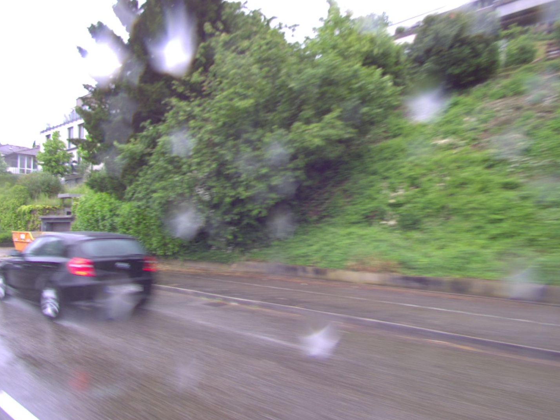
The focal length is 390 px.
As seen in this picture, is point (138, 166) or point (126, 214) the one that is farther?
point (138, 166)

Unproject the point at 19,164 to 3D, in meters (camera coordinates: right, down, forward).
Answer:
(-38.76, -6.57, 58.40)

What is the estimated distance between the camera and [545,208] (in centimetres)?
1023

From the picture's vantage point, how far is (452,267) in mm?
8486

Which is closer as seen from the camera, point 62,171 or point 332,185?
point 332,185

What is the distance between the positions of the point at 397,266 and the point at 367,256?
0.81m

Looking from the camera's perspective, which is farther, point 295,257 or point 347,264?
point 295,257

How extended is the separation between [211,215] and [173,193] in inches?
51.5

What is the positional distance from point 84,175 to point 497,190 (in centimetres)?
3577

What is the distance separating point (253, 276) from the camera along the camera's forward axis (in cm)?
1178

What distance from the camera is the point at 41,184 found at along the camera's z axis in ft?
107

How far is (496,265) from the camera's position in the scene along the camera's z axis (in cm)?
819

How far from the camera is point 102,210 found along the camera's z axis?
16.6 m

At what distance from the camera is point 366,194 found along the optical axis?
1381 cm

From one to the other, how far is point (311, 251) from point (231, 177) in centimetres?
333

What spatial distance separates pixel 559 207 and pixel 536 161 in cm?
232

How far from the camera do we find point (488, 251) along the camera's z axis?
8.62 m

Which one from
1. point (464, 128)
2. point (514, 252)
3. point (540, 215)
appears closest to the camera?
point (514, 252)

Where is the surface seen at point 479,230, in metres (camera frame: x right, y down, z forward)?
(5.23, 0.51, 10.26)

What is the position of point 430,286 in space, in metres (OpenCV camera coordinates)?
(3.27, 1.61, 8.47)

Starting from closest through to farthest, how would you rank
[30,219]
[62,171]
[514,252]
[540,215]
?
[514,252], [540,215], [30,219], [62,171]

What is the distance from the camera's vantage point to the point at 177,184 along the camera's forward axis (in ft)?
38.5

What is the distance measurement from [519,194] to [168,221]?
10.4 meters
